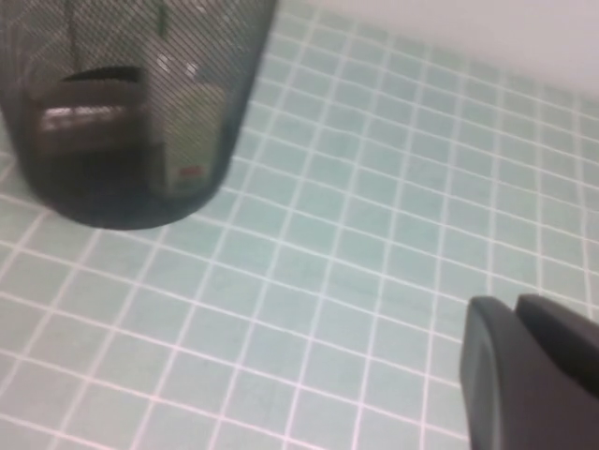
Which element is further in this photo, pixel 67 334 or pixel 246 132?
pixel 246 132

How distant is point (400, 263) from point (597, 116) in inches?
14.13

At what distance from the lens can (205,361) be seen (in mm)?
424

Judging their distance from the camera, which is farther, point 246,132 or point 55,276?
point 246,132

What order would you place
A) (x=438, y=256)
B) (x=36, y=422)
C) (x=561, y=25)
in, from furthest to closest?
1. (x=561, y=25)
2. (x=438, y=256)
3. (x=36, y=422)

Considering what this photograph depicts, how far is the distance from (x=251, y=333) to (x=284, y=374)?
42mm

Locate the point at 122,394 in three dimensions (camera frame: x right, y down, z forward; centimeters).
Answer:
(-12.3, 11.0, 40.1)

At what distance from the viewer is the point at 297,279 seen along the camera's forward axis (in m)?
0.480

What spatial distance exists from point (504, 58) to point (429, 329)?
0.375 m

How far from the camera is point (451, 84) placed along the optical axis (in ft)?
2.208

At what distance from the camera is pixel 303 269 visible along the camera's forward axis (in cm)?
48.8

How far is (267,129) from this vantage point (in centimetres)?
57.8

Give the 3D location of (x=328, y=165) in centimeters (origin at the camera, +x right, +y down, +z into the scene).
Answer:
(3.1, -7.1, 56.3)

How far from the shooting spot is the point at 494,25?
2.124ft

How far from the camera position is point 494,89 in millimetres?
681

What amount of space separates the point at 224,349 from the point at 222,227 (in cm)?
11.5

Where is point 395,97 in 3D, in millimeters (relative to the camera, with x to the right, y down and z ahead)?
(110, -158, 643)

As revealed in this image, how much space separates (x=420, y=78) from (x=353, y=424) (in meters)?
0.424

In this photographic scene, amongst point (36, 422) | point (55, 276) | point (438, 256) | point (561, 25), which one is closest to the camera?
point (36, 422)

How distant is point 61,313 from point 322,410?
8.19 inches

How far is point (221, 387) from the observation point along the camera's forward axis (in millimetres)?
414

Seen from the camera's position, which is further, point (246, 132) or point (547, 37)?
point (547, 37)

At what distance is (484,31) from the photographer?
0.655m
